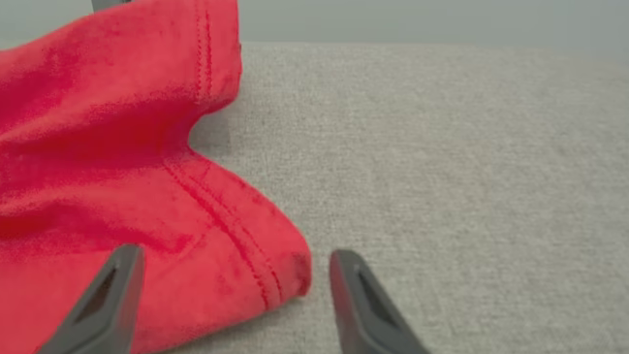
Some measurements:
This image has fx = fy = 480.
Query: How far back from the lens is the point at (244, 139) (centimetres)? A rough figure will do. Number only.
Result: 21
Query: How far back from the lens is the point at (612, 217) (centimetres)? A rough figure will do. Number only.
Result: 20
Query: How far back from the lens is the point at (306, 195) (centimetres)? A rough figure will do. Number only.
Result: 18
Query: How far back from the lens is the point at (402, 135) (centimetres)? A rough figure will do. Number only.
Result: 22
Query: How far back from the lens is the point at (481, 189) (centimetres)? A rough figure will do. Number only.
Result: 20
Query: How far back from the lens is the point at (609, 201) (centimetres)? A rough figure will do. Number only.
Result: 20
